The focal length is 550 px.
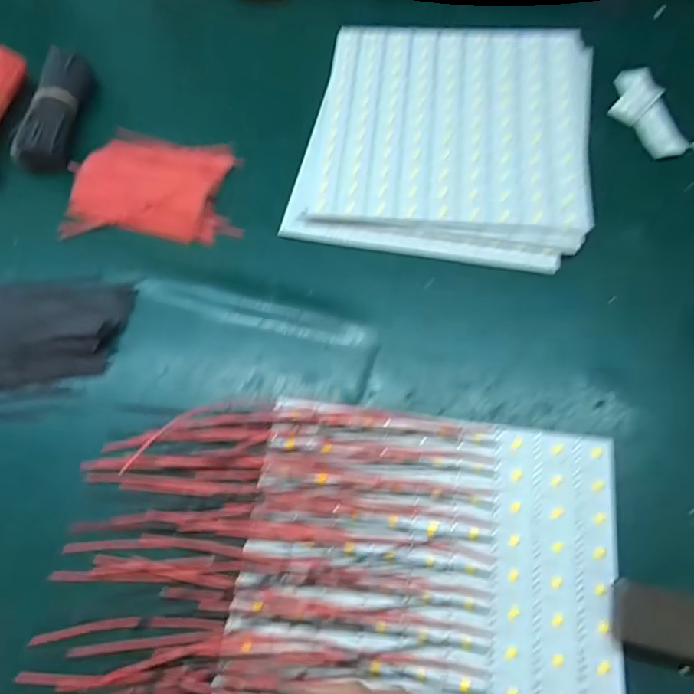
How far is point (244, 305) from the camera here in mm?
409

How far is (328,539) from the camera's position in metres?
0.330

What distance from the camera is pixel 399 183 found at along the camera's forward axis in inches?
17.18

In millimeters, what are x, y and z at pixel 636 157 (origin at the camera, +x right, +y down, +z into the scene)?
(235, -154, 443)

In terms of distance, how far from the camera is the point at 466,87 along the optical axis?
0.474m

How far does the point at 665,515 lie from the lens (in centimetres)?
32.5

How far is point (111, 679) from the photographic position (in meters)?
0.302

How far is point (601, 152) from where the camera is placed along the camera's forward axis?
1.436 ft

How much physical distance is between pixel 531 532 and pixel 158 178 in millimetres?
390

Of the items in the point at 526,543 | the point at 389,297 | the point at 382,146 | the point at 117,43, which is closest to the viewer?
the point at 526,543

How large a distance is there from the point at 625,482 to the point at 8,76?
60.8cm

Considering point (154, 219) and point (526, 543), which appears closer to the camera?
point (526, 543)

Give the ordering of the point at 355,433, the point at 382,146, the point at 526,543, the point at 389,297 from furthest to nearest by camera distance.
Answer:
the point at 382,146, the point at 389,297, the point at 355,433, the point at 526,543

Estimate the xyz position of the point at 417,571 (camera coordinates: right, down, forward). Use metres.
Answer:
(0.041, 0.131, 0.319)

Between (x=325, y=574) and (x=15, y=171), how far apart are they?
16.68 inches

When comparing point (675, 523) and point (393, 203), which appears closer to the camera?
point (675, 523)

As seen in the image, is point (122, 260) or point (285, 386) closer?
point (285, 386)

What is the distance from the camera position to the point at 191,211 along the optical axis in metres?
0.443

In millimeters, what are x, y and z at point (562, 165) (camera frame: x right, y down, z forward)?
(171, -143, 433)

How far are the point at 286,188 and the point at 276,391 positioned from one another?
0.179m

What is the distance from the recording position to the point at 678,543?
31.8cm

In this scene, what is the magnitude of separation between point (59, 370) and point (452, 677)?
1.053 ft

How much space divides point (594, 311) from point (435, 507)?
0.180m
